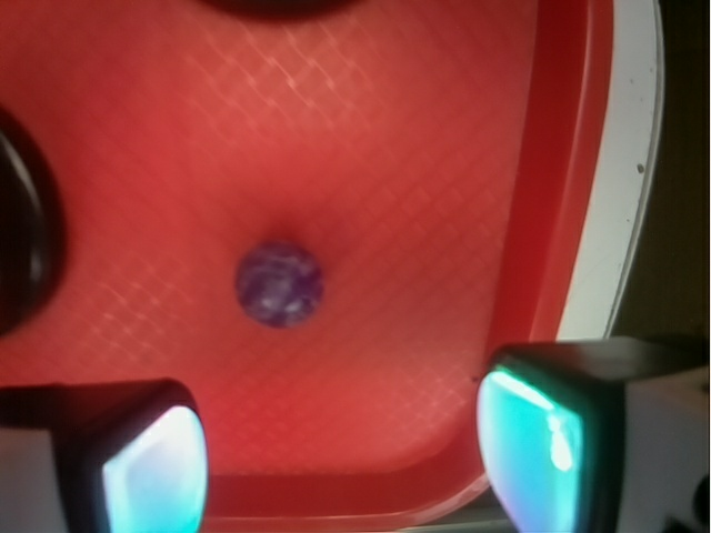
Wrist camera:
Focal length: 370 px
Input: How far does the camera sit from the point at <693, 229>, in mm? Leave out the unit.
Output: 138
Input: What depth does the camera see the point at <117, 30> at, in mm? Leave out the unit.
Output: 98
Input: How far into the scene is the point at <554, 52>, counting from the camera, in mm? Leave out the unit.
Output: 106
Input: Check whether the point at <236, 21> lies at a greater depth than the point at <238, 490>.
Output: No
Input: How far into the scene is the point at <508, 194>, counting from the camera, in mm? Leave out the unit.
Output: 124
